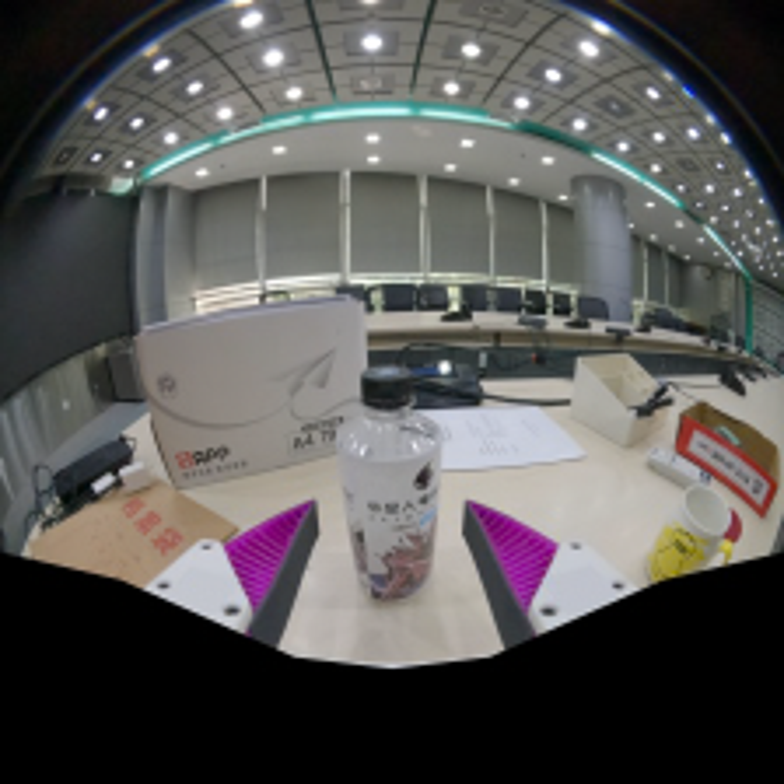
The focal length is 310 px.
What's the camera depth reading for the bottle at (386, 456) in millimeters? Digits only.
165

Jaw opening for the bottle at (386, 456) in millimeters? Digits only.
57

